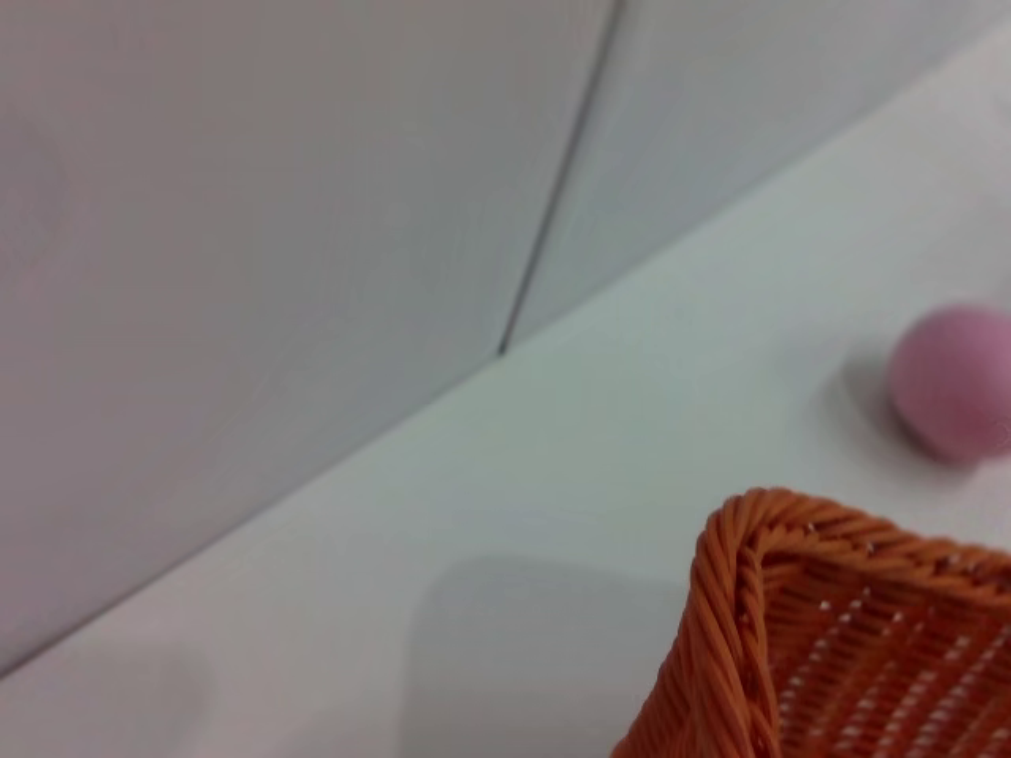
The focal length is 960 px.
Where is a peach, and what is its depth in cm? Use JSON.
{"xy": [954, 382], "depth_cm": 40.7}
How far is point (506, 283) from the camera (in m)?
0.36
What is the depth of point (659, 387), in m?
0.42
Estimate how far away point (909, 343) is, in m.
0.43
